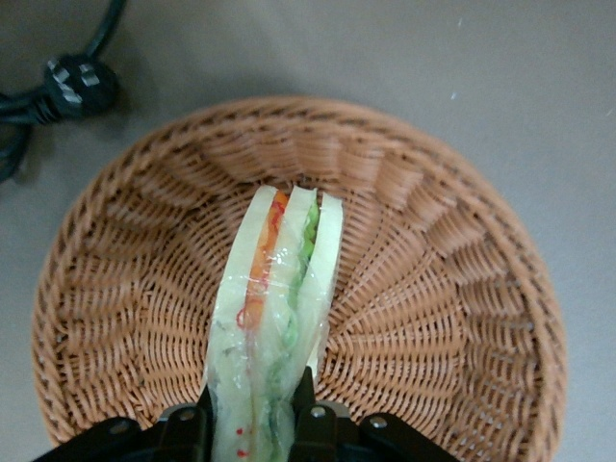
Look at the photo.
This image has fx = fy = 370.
Where along the depth axis is the sandwich near (279, 308), counting from the camera? 5.9in.
Is the point at (510, 303) at a shallower depth than the point at (577, 172)? Yes.
